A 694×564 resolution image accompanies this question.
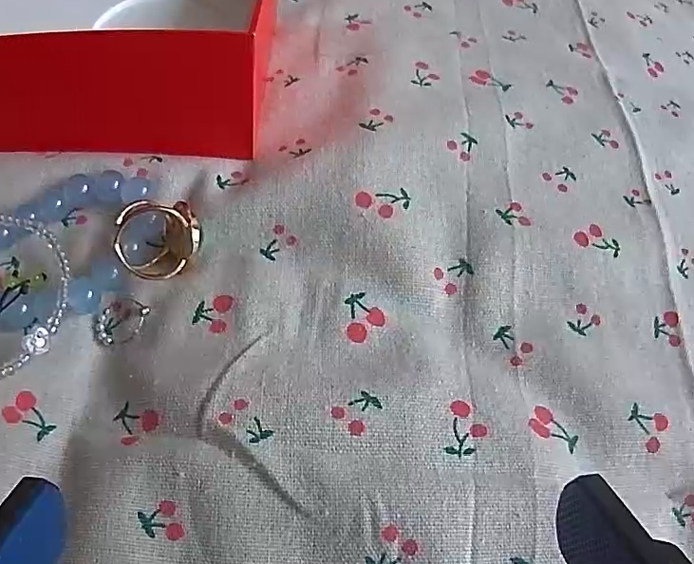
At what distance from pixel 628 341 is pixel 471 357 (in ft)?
0.192

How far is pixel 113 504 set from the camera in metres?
0.136

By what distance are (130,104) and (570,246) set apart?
0.527 ft

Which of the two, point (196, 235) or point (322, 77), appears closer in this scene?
point (196, 235)

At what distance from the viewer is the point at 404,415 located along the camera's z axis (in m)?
0.156

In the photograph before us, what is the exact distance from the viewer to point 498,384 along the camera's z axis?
0.552 ft

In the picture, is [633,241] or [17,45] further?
[633,241]

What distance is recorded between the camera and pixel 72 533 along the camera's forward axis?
131 mm

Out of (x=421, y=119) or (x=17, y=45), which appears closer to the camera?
(x=17, y=45)

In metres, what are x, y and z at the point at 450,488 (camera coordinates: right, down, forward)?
(0.027, 0.053, 0.144)

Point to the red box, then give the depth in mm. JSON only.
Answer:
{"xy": [49, 95], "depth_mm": 178}

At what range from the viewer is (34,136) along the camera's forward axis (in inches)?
7.65

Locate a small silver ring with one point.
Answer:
[121, 321]

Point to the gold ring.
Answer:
(158,239)

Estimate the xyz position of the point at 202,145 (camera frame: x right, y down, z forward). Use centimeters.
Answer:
(-5.2, -5.0, 20.3)

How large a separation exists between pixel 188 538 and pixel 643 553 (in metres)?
0.107

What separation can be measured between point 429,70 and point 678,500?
0.629 ft

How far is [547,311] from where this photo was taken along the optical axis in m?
0.185

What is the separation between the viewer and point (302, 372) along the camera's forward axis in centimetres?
16.4

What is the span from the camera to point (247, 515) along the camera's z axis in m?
0.137
